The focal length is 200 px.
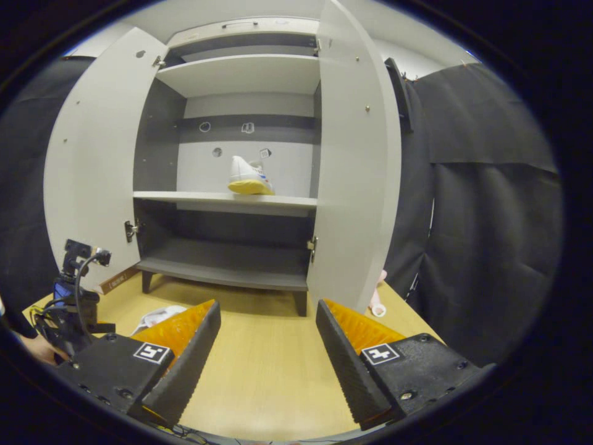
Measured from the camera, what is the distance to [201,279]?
44.1cm

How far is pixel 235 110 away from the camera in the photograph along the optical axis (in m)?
0.609

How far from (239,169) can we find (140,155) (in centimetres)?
30.6

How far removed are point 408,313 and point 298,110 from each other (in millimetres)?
869

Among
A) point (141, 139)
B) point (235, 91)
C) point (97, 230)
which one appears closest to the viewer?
point (97, 230)

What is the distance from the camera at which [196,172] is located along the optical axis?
2.118 ft

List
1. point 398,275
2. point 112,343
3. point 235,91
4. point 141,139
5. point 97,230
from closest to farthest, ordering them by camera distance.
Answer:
point 112,343
point 97,230
point 141,139
point 235,91
point 398,275

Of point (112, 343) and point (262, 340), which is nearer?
point (112, 343)

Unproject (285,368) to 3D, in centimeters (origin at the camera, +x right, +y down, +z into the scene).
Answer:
(-0.6, 33.4, 31.6)

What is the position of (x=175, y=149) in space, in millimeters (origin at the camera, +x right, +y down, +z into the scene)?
(-401, -303, 572)

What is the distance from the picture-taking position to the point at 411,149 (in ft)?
2.843

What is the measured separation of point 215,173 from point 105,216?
41.5 centimetres

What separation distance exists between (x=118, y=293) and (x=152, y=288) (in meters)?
0.134

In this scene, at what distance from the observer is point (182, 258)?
516 mm

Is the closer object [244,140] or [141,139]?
[141,139]

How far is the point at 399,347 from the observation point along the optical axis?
0.070 meters

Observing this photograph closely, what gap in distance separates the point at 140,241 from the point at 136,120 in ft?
1.274

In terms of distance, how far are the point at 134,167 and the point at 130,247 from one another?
0.802 ft

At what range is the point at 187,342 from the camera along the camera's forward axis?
75mm

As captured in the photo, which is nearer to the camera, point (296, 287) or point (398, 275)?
point (296, 287)

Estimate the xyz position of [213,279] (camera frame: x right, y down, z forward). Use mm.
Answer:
(-197, 152, 442)

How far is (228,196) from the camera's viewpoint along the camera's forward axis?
39.4 centimetres

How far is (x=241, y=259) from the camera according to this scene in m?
0.577
